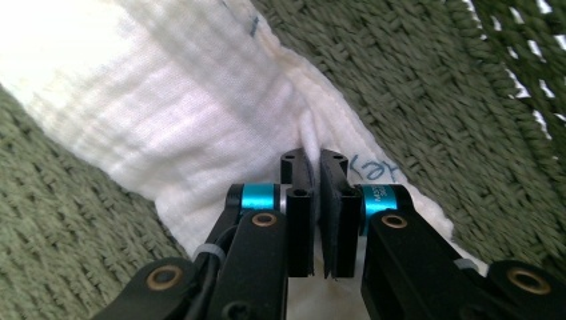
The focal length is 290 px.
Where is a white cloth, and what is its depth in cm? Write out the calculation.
Pixel: (162, 84)
Opposite edges: (149, 198), (294, 54)
Span in pixels = √((294 - 149)² + (198 - 54)²) = 204 px
True span ≈ 8.3 cm
Depth = focal length · true span / span in pixels = 290 · 8.3 / 204 = 11.8 cm
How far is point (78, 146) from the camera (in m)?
0.116
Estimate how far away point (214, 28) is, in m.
0.109
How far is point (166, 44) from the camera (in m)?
0.110
